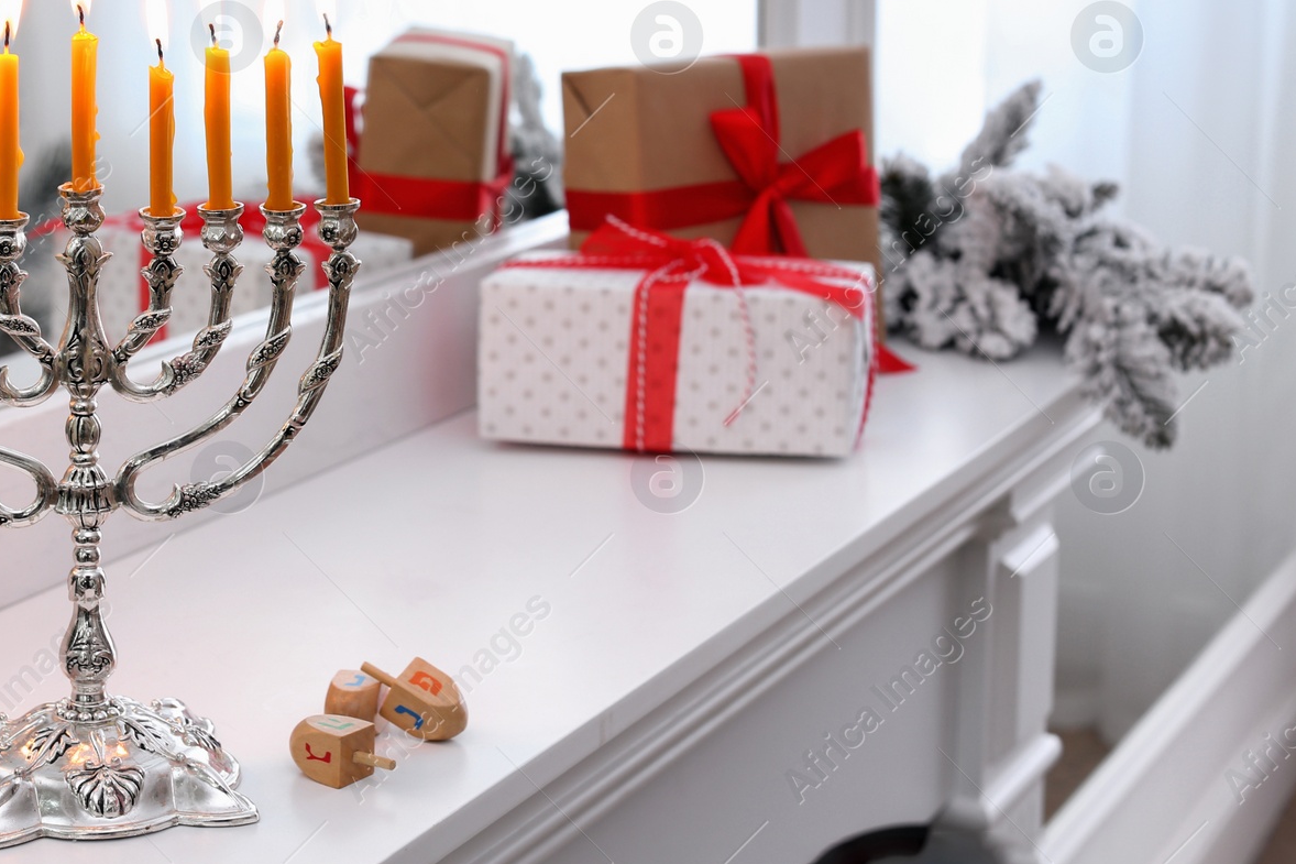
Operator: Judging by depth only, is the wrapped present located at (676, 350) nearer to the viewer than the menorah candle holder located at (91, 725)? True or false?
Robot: false
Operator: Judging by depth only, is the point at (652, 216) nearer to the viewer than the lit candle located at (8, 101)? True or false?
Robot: false
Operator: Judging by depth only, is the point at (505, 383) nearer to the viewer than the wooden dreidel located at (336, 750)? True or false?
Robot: false
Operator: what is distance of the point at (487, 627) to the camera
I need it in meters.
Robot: 1.073 m
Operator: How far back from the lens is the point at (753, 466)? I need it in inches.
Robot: 51.8 in
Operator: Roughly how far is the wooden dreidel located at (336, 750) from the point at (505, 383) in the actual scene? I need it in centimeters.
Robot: 44.3 cm
